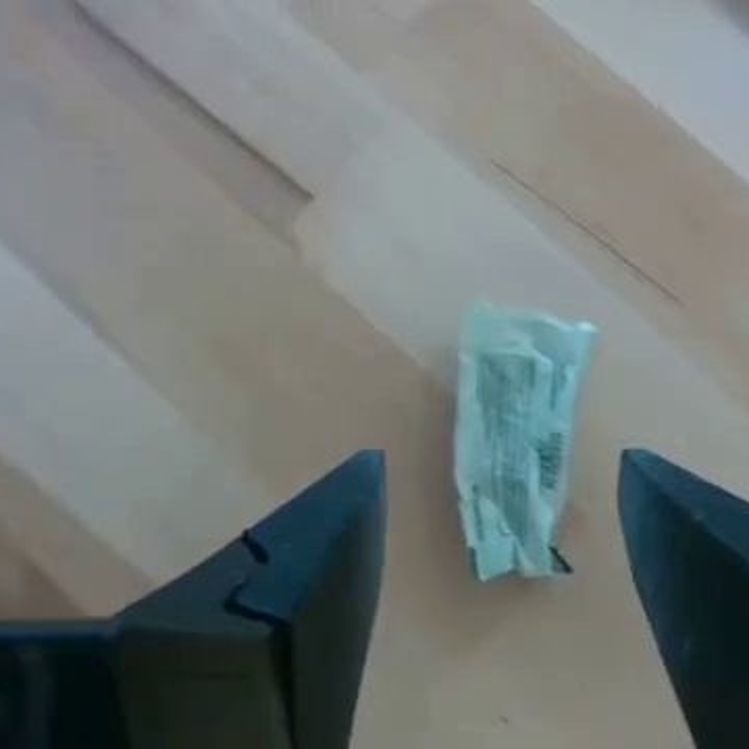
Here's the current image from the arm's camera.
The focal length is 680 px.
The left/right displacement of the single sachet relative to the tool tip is 4mm right.
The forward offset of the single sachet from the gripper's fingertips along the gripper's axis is 39mm.
